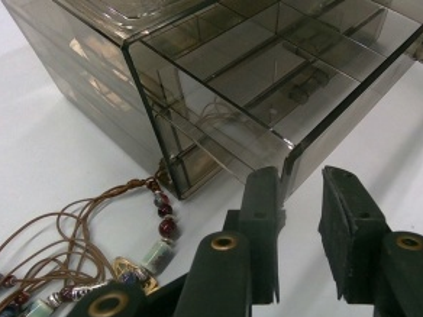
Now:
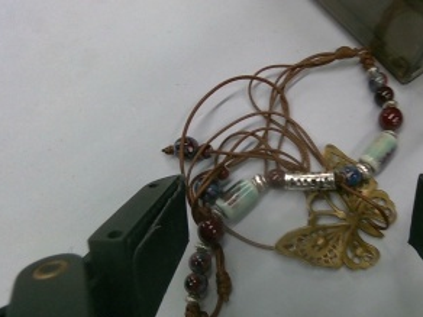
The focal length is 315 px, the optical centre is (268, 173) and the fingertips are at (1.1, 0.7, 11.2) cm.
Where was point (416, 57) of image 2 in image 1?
[183, 178]
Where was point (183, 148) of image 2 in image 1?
out of view
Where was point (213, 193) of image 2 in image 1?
out of view
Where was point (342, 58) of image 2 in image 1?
[134, 187]
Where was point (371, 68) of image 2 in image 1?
[156, 192]
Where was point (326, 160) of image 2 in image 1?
[114, 270]
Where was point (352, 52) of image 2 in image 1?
[140, 183]
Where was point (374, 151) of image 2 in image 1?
[150, 256]
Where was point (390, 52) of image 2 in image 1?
[169, 178]
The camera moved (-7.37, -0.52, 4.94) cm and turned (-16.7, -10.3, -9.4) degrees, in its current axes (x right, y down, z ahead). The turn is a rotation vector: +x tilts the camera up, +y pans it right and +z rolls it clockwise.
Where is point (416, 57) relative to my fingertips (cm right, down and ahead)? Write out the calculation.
In image 1: (183, 178)
Lens distortion: small
Without the rotation = (183, 178) rotated by (16.7, 10.3, 9.4) degrees = (247, 76)
Parallax in x = 247 − 416 = -169 px
Pixels from centre = 247 − 268 = -21 px
Depth = (focal length × move right − pixels from centre × move ahead) ÷ parallax = (315 × (-7.37) − (-21) × 4.94) ÷ (-169) = (-2321.55 − (-103.74)) ÷ (-169) = -2217.81 ÷ (-169) = 13.1 cm
Right of the camera = (x − centre x) × depth ÷ focal length = (416 − 268) × 13.1 ÷ 315 = 6.2 cm
Down from the camera = (y − centre y) × depth ÷ focal length = (57 − 173) × 13.1 ÷ 315 = -4.8 cm
From the fingertips = (right, down, depth) − fingertips = (6.2, -4.8, 13.1) − (1.1, 0.7, 11.2) = (5.1, -5.5, 1.9) cm
Between the fingers? no
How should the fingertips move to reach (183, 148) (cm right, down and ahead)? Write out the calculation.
In image 1: out of view, so can't triangulate
Depth by eye ≈ 12.3 cm
Right of the camera = (x − centre x) × depth ÷ focal length = (183 − 268) × 12.3 ÷ 315 = -3.3 cm
Down from the camera = (y − centre y) × depth ÷ focal length = (148 − 173) × 12.3 ÷ 315 = -1.0 cm
From the fingertips = (right, down, depth) − fingertips = (-3.3, -1.0, 12.3) − (1.1, 0.7, 11.2) = (-4.4, -1.7, 1.1) cm
Between the fingers? maybe
